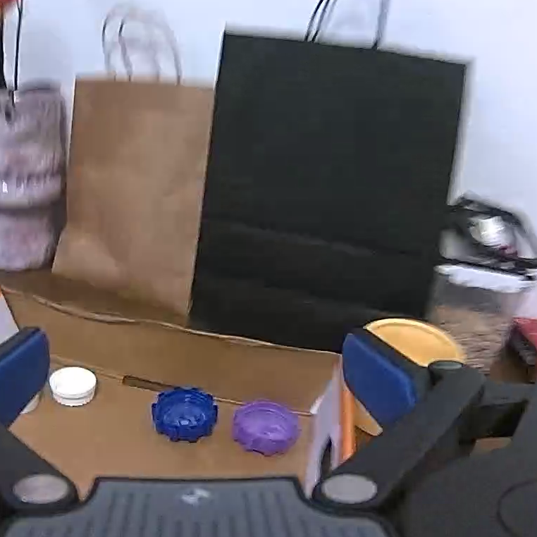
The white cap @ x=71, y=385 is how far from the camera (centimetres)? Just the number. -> 42.7
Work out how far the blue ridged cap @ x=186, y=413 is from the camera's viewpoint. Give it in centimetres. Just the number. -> 39.8
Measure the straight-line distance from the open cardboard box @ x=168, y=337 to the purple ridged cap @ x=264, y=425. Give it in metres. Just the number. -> 0.114
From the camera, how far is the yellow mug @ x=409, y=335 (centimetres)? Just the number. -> 44.7
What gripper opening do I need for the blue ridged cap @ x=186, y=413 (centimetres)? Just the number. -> 5.3
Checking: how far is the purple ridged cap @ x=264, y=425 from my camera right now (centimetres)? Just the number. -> 39.4
